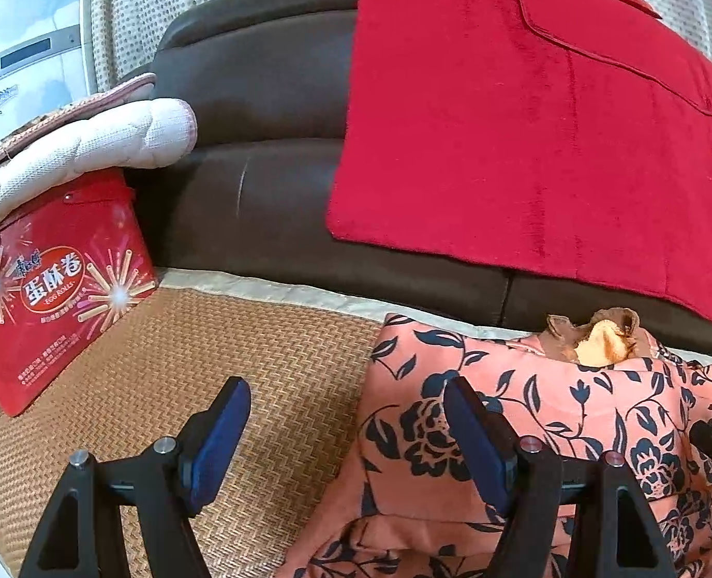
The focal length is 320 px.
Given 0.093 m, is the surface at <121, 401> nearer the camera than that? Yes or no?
No.
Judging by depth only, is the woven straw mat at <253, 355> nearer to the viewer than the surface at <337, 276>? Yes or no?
Yes.
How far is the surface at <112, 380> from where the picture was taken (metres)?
Approximately 0.235 m.
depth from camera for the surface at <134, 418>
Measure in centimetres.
Approximately 20.5 cm.
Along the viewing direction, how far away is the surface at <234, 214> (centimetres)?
Approximately 37.4 cm.
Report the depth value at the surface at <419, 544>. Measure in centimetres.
Approximately 12.6 cm.
